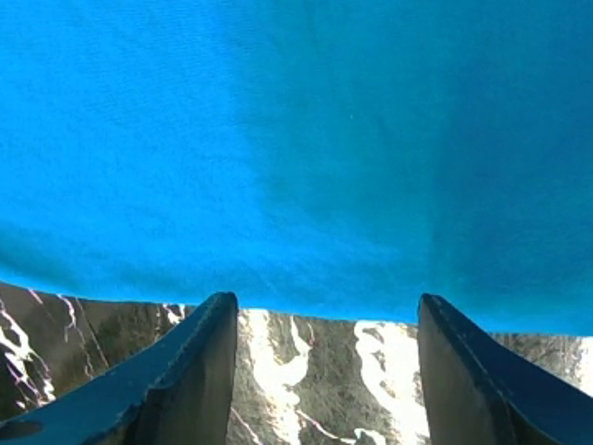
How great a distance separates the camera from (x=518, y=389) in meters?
0.088

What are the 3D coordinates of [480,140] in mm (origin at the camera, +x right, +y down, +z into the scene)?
(39, -17, 135)

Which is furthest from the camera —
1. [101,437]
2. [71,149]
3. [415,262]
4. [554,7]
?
[71,149]

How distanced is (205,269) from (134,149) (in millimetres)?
40

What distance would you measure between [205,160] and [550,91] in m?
0.087

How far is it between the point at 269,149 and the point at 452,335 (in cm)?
6.8

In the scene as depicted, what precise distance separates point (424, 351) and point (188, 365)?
0.193ft

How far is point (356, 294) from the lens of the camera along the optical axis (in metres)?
0.172

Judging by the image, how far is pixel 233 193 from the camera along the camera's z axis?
0.563 feet

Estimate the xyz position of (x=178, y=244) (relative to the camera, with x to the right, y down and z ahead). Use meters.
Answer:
(-0.034, 0.007, 0.191)

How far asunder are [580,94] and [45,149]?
0.146 m

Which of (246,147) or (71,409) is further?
(246,147)

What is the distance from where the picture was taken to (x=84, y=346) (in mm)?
249

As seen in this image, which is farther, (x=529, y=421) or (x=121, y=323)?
(x=121, y=323)

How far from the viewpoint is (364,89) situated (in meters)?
0.140

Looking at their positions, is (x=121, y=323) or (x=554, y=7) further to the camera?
(x=121, y=323)

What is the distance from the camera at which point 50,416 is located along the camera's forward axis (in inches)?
3.26

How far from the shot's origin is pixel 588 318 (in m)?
0.146

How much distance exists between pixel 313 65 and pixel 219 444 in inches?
3.21

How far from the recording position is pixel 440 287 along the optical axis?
0.524 feet

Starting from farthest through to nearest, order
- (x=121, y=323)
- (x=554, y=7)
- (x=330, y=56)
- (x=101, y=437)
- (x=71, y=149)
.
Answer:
(x=121, y=323)
(x=71, y=149)
(x=330, y=56)
(x=554, y=7)
(x=101, y=437)

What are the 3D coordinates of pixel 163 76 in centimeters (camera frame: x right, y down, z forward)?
(-3.2, -3.6, 16.0)

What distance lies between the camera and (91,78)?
169 millimetres
